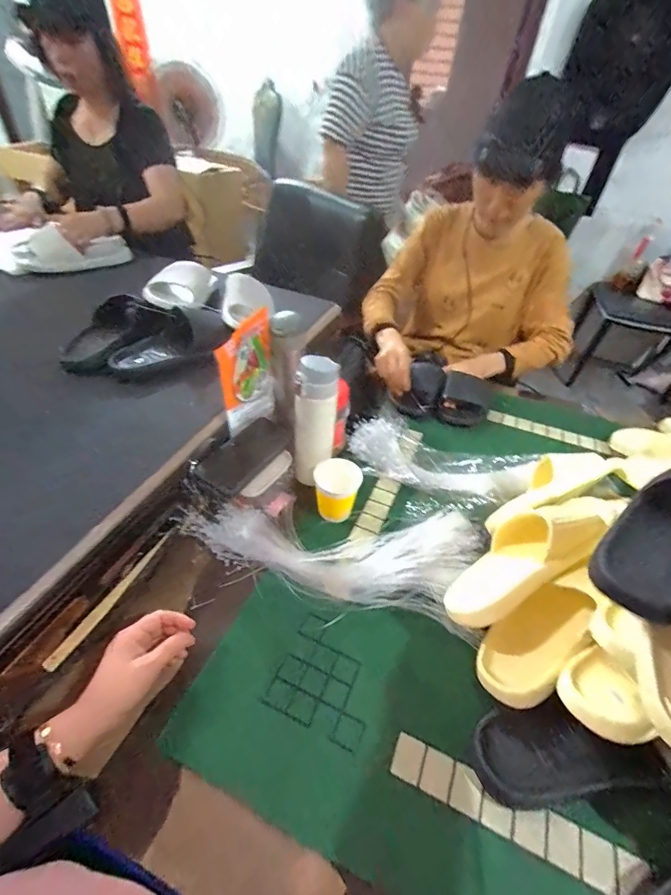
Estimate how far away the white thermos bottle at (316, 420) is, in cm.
64.8
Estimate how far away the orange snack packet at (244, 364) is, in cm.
68.4
